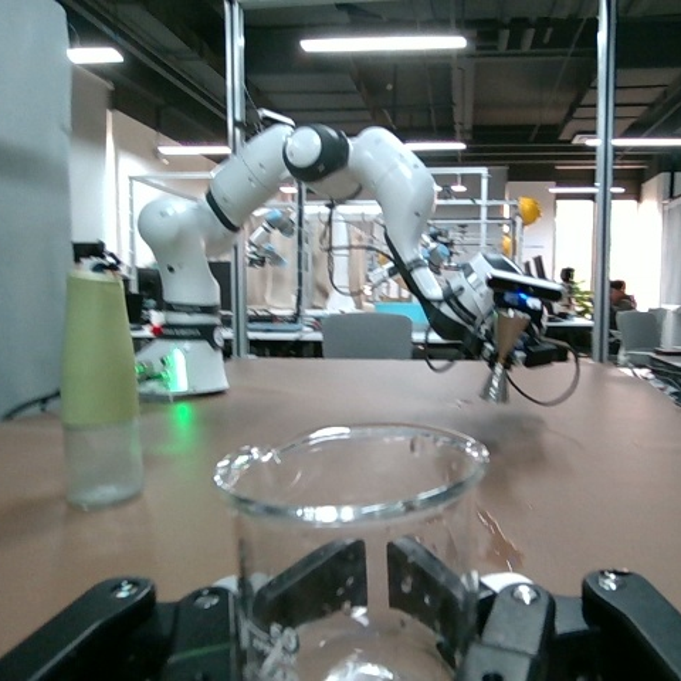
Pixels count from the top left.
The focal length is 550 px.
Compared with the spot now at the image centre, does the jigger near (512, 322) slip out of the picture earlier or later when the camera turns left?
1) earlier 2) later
1
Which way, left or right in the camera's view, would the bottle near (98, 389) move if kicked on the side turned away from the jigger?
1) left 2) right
2
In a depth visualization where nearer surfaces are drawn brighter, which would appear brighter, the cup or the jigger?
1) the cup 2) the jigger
1
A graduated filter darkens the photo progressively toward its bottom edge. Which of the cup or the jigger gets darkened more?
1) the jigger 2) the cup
2
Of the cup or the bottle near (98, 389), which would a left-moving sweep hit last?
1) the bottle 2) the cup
1
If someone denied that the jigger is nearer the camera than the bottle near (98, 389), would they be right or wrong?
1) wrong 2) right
2
